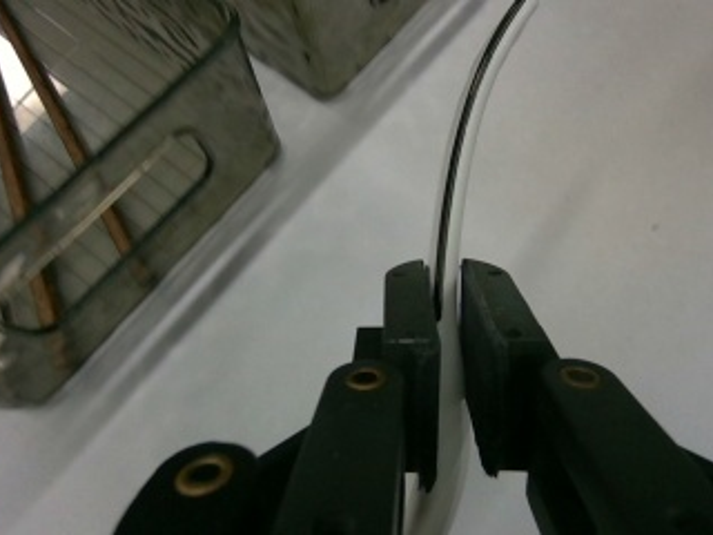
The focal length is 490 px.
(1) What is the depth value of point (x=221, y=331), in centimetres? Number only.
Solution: 20.3
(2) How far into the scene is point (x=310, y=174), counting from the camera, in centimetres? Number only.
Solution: 22.2
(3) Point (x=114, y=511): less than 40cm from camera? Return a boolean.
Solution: true
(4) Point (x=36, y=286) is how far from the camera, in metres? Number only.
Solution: 0.207
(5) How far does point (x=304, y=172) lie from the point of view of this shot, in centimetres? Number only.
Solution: 22.3
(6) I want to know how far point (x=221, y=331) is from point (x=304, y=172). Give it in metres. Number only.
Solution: 0.078
